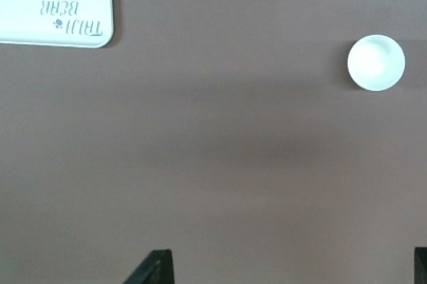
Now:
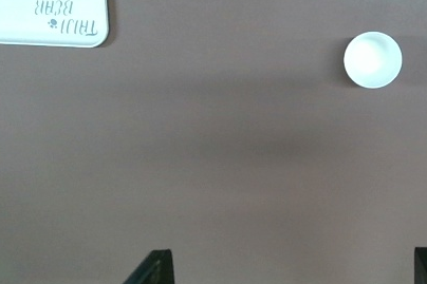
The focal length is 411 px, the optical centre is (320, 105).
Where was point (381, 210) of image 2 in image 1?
[382, 212]
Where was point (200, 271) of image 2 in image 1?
[201, 272]
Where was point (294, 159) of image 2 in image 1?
[296, 161]
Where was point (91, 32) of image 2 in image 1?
[96, 32]
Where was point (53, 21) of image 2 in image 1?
[58, 21]
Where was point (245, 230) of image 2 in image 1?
[247, 231]
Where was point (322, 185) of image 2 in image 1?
[324, 187]
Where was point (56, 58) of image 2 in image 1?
[61, 58]
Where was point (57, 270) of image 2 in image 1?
[58, 270]
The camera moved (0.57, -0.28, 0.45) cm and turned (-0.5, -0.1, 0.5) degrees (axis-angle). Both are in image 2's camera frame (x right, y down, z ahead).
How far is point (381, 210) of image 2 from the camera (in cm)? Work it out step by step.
Match in image 1: (382, 212)
Lens distortion: small
Corrected for the turn = (382, 212) rotated by (0.5, 0.1, -0.5) degrees = (384, 208)
Disparity in x = 384 - 381 = 3 px, too small to triangulate
Depth ~ 68.0 cm
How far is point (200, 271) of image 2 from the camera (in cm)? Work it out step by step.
Match in image 1: (201, 272)
Lens distortion: small
Corrected for the turn = (201, 272) rotated by (0.5, 0.1, -0.5) degrees = (204, 269)
Disparity in x = 204 - 200 = 4 px, too small to triangulate
Depth ~ 73.1 cm
